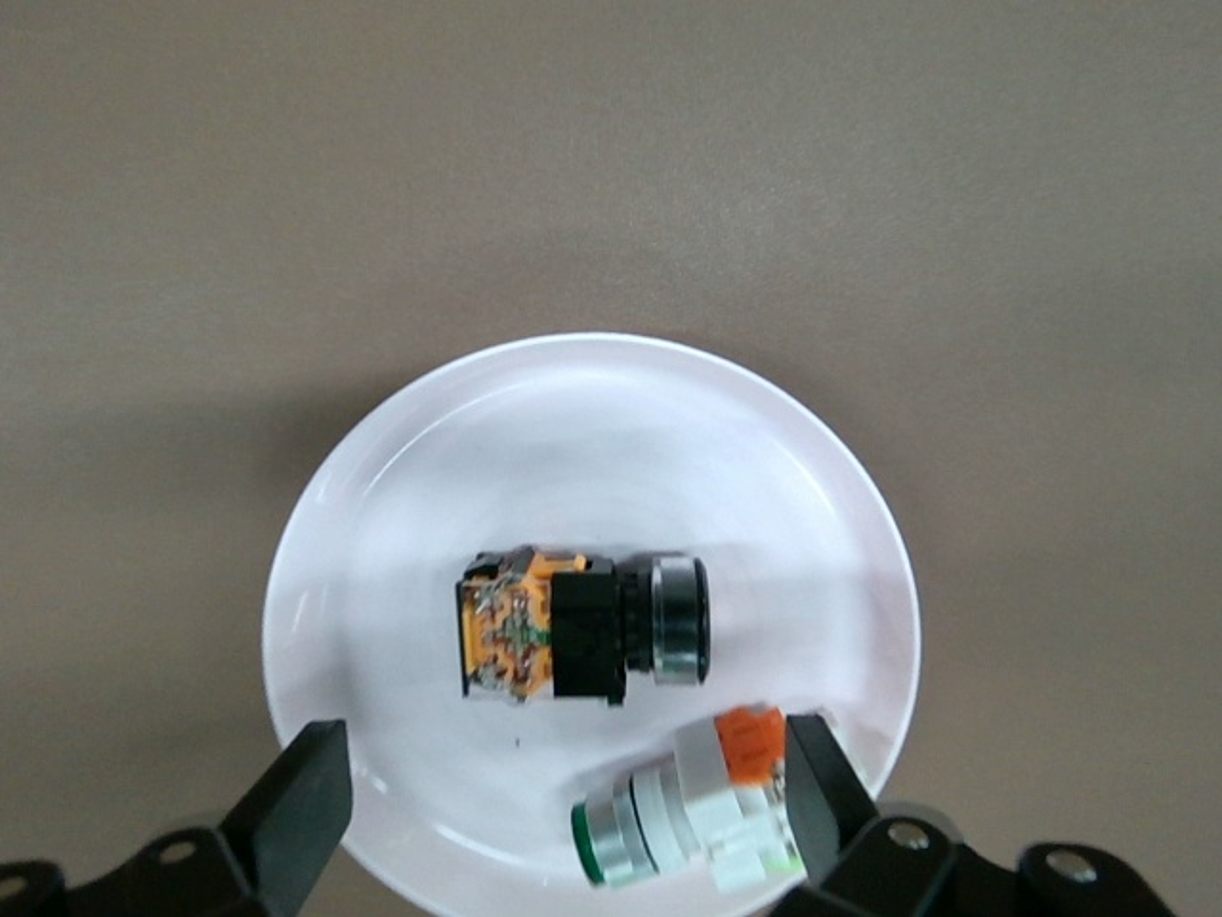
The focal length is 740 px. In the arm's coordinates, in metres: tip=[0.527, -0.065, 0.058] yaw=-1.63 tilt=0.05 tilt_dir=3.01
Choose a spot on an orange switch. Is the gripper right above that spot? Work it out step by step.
Orange switch: pixel (583, 627)
Where the gripper would land: (573, 666)
Gap right in the picture ≈ 0.002 m
Gap up in the picture ≈ 0.010 m
Picture right, in the arm's axes = (cos(yaw), sin(yaw)) = (cos(-1.63), sin(-1.63)) = (-0.059, -0.998)
Picture up, in the arm's axes = (-sin(yaw), cos(yaw)) = (0.998, -0.059)
Move = gap right × picture right + gap up × picture up = 0.002 × (-0.059, -0.998) + 0.010 × (0.998, -0.059) = (0.010, -0.003) m
New position = tip + move = (0.527, -0.065) + (0.010, -0.003) = (0.537, -0.068) m
Length of the move = √(0.010² + (-0.003)²) = 0.010 m
Lined up (within 0.02 m)? 0.010 < 0.02, so yes
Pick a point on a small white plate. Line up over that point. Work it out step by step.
Small white plate: pixel (802, 480)
Where the gripper would land: (573, 666)
Gap right in the picture ≈ 0.065 m
Gap up in the picture ≈ 0.045 m
Picture right, in the arm's axes = (cos(yaw), sin(yaw)) = (cos(-1.63), sin(-1.63)) = (-0.059, -0.998)
Picture up, in the arm's axes = (-sin(yaw), cos(yaw)) = (0.998, -0.059)
Move = gap right × picture right + gap up × picture up = 0.065 × (-0.059, -0.998) + 0.045 × (0.998, -0.059) = (0.041, -0.068) m
New position = tip + move = (0.527, -0.065) + (0.041, -0.068) = (0.568, -0.133) m
Length of the move = √(0.041² + (-0.068)²) = 0.079 m
Lined up to begin with (within 0.02 m)? 0.079 ≥ 0.02, so no
